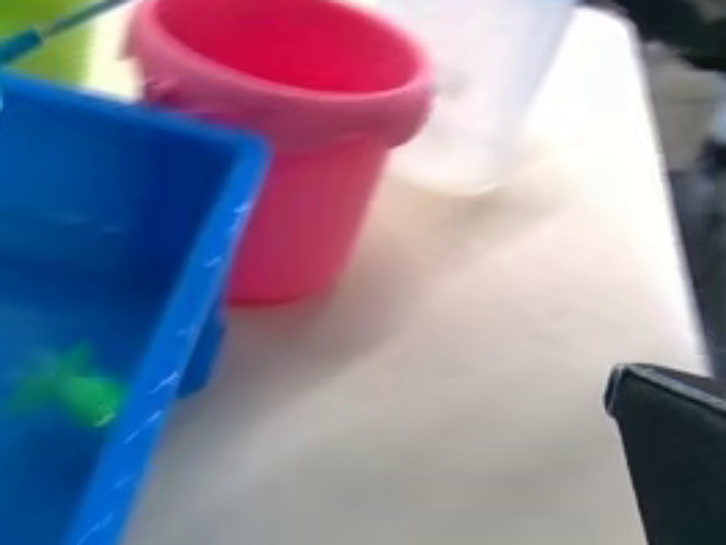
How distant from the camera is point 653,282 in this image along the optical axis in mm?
517

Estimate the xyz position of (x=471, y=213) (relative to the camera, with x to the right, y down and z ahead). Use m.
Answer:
(0.050, -0.027, 0.531)

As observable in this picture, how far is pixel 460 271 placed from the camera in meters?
0.484

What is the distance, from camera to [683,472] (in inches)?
3.53

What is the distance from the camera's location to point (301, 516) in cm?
33.1

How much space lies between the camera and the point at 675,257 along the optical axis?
0.540m

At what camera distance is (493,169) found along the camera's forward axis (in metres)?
0.549

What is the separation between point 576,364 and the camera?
445 mm

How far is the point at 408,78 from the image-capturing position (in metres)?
0.413

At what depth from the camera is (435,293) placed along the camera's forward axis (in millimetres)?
463

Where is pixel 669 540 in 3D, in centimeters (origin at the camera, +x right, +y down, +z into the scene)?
(2.5, 2.2, 9.2)
